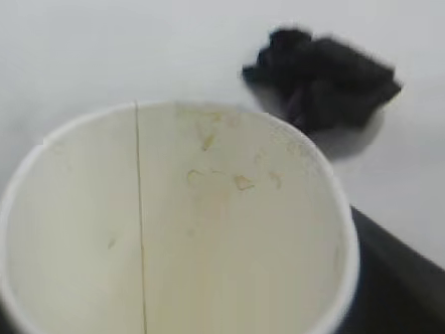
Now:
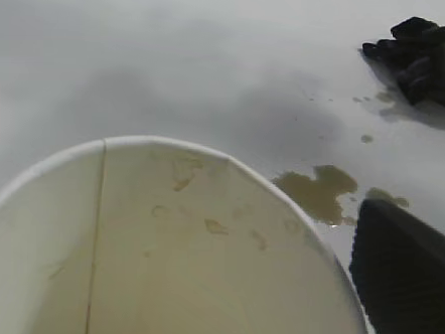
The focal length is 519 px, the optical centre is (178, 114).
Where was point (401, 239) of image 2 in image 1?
on the gripper
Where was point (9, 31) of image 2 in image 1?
out of view
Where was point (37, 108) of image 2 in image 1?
out of view
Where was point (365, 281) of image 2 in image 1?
on the gripper
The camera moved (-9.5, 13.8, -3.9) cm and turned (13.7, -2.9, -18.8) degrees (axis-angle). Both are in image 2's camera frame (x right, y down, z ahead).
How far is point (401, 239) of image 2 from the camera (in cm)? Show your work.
In image 1: it moves with the camera, so can't triangulate
Depth ≈ 10.2 cm
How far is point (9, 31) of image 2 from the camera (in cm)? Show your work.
In image 1: out of view, so can't triangulate
Depth ≈ 34.9 cm
